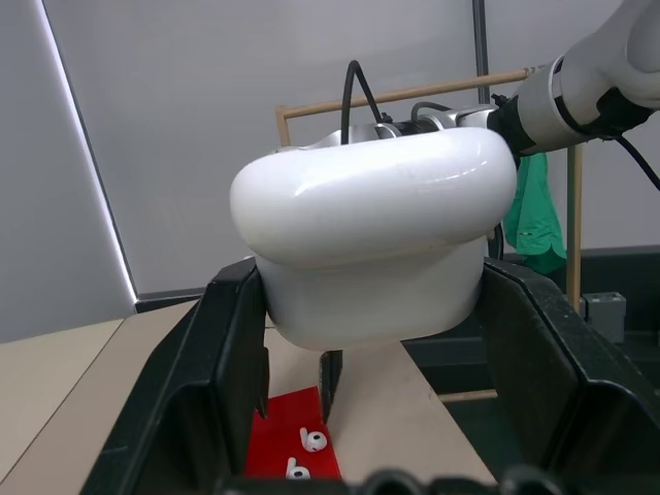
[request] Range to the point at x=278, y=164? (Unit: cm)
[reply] ~7.4 centimetres.
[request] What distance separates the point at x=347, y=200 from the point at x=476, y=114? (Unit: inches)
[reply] ~13.0 inches.
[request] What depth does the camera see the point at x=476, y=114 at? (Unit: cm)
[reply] ~35.4 centimetres.
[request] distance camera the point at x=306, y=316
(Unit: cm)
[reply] ~9.0 centimetres.
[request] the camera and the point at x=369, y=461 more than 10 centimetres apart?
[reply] Yes.
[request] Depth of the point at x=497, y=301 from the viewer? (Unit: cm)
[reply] ~8.4 centimetres.
